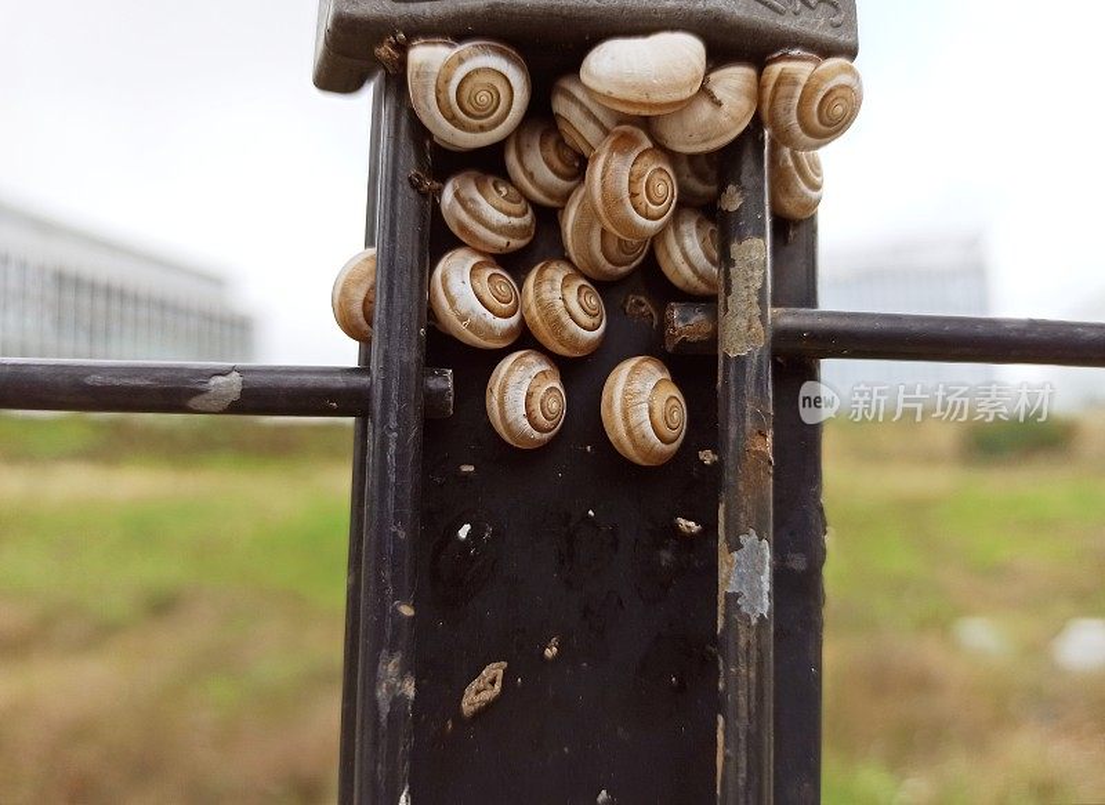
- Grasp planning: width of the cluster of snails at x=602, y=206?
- 6.7 centimetres
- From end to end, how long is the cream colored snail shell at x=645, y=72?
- 1.5 centimetres
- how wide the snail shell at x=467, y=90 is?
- 1.5 centimetres
